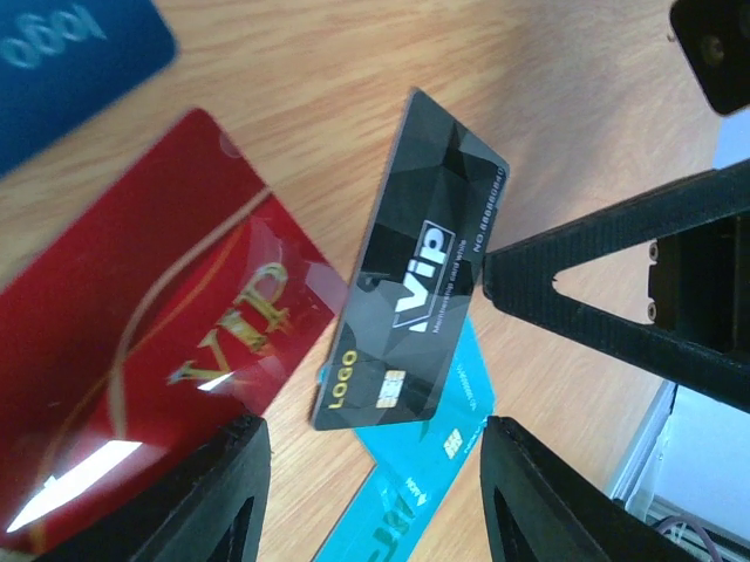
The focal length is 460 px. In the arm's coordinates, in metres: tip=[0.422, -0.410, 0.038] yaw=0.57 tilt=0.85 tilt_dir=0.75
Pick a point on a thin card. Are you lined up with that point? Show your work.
Thin card: at (420, 262)
Where the gripper would land, going straight down: (310, 401)
Offset right in the image ≈ 0.038 m
Offset up in the image ≈ 0.026 m
Image right, in the arm's axes = (cos(yaw), sin(yaw)) = (cos(0.57), sin(0.57)) = (0.842, 0.540)
Image up, in the arm's axes = (-sin(yaw), cos(yaw)) = (-0.540, 0.842)
Move = offset right · image right + offset up · image up = 0.038 · (0.842, 0.540) + 0.026 · (-0.540, 0.842) = (0.018, 0.042) m
New position = tip + move = (0.422, -0.410) + (0.018, 0.042) = (0.440, -0.368) m
Distance to move = √(0.018² + 0.042²) = 0.046 m
Lined up (within 0.02 m)? 0.046 ≥ 0.02, so no
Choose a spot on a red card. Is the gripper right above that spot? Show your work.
Red card: at (176, 307)
Where the gripper would land, going straight down: (310, 401)
Offset right in the image ≈ -0.028 m
Offset up in the image ≈ 0.032 m
Image right, in the arm's axes = (cos(yaw), sin(yaw)) = (cos(0.57), sin(0.57)) = (0.842, 0.540)
Image up, in the arm's axes = (-sin(yaw), cos(yaw)) = (-0.540, 0.842)
Move = offset right · image right + offset up · image up = -0.028 · (0.842, 0.540) + 0.032 · (-0.540, 0.842) = (-0.041, 0.012) m
New position = tip + move = (0.422, -0.410) + (-0.041, 0.012) = (0.381, -0.398) m
Distance to move = √((-0.041)² + 0.012²) = 0.043 m
Lined up (within 0.02 m)? 0.043 ≥ 0.02, so no
